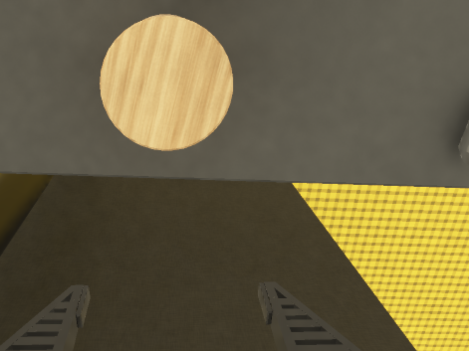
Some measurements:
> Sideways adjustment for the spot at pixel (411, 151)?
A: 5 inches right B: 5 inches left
A
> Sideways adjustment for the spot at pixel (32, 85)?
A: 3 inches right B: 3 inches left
B
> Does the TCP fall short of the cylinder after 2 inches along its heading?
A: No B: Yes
A
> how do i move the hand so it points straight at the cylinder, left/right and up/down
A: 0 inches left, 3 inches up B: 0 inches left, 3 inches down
A
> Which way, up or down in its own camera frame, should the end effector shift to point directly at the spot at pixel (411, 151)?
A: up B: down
A
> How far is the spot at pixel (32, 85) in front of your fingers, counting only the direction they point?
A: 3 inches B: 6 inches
A
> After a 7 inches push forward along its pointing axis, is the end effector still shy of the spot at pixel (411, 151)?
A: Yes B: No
B
